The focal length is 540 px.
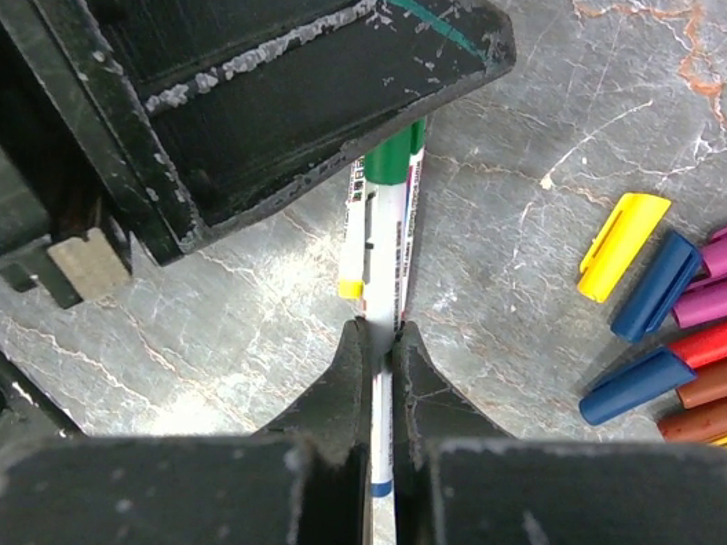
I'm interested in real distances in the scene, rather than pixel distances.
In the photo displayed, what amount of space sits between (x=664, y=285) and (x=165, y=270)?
20.4 centimetres

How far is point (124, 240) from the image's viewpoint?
0.082 m

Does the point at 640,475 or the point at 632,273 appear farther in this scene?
the point at 632,273

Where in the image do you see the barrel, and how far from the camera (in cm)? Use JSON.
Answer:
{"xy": [387, 263], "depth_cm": 13.5}

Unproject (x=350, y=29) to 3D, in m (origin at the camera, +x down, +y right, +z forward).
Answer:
(-0.044, -0.002, 0.099)

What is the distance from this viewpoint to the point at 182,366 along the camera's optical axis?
0.828 feet

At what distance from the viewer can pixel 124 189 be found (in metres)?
0.080

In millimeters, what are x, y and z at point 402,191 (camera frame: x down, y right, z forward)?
(-20, 10, 132)

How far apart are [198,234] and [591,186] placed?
0.153m

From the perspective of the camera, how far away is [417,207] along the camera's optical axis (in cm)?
21.0

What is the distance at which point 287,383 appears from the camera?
0.781 feet

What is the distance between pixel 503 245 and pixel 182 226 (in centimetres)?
14.3

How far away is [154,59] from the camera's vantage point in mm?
88

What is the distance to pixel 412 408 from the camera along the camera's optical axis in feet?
0.286

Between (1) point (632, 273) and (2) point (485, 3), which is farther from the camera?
(1) point (632, 273)

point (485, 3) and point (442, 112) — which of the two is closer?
point (485, 3)

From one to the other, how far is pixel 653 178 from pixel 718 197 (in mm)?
22

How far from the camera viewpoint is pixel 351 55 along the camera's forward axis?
0.330ft
